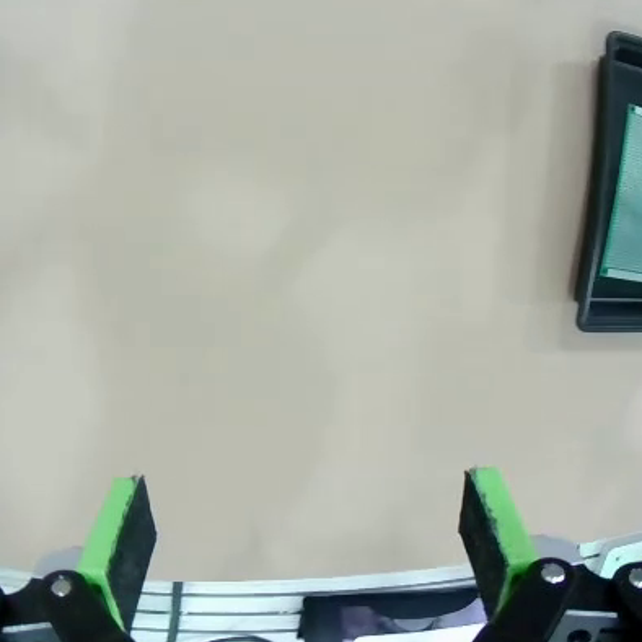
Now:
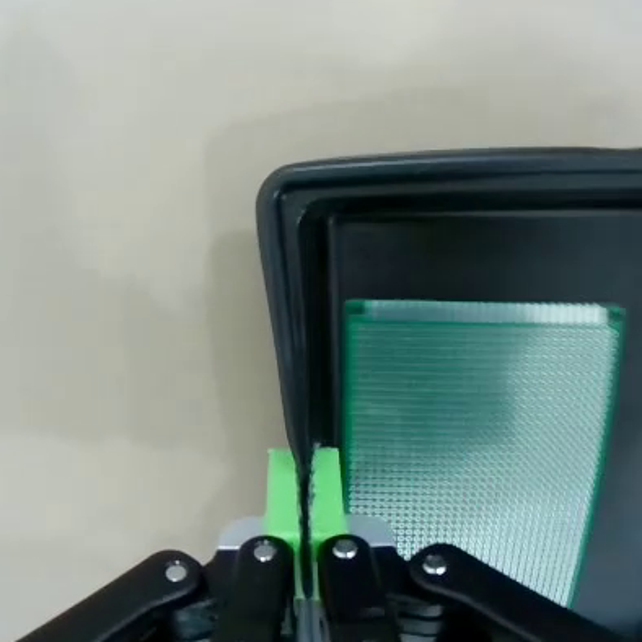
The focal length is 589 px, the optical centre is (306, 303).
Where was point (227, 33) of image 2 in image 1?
out of view
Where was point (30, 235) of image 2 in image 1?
[408, 21]
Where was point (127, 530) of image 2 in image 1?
[436, 184]
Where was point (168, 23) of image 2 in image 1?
out of view
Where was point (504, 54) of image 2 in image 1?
out of view
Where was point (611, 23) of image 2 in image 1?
out of view
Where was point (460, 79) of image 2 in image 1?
out of view
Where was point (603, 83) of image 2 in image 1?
out of view
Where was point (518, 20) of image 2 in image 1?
out of view
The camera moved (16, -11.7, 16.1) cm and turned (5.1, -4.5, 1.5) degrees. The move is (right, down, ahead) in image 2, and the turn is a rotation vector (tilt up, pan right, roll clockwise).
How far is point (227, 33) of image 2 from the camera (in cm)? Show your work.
In image 1: out of view, so can't triangulate
Depth by eye ≈ 15.1 cm
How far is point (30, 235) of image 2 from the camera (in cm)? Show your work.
In image 1: (408, 21)
Lens distortion: too large to triangulate
Depth by eye ≈ 15.8 cm
